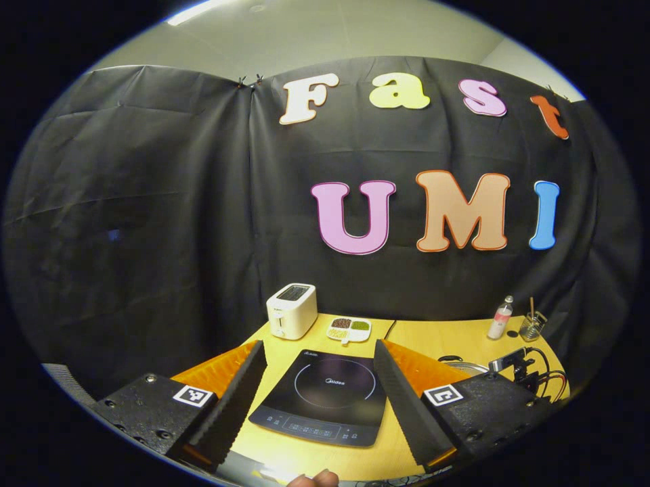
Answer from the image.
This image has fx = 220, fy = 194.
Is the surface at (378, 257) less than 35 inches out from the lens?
yes
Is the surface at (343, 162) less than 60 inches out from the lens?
yes
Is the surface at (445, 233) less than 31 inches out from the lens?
yes
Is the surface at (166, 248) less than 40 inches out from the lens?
yes
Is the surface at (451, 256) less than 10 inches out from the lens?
no
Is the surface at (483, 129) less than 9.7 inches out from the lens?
no
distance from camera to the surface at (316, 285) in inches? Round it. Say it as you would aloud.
thirty-one inches
